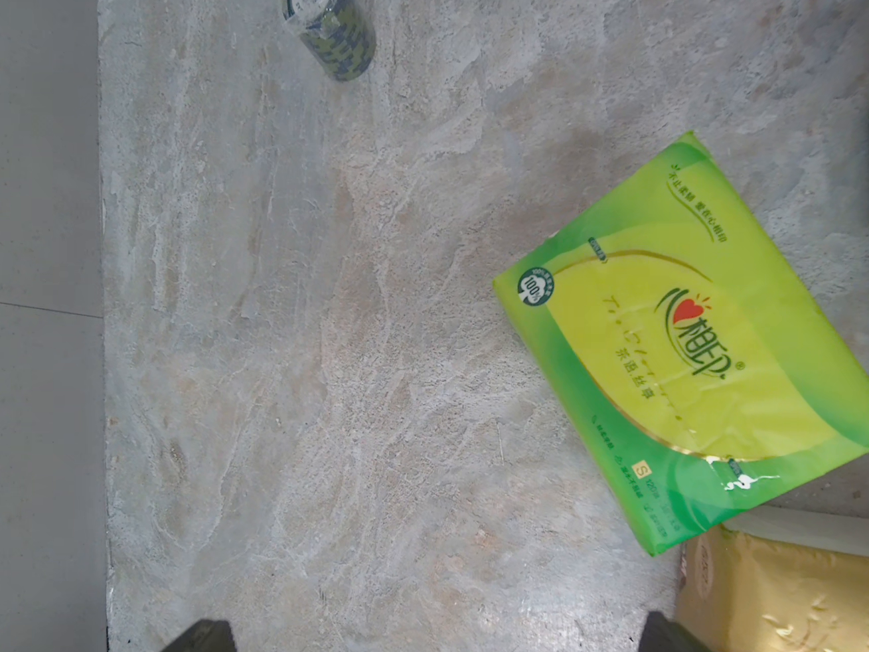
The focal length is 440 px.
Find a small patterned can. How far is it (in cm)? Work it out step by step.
Location: (326, 17)
Edges: (299, 36), (357, 5)
Span in the image = √((357 - 299)² + (36 - 5)²) = 66 px
True span ≈ 3.8 cm
Depth = focal length · true span / span in the image = 440 · 3.8 / 66 = 25.3 cm
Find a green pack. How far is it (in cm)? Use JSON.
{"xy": [719, 399], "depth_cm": 16.6}
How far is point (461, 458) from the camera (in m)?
0.27
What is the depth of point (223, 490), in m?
0.32
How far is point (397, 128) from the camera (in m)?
0.28
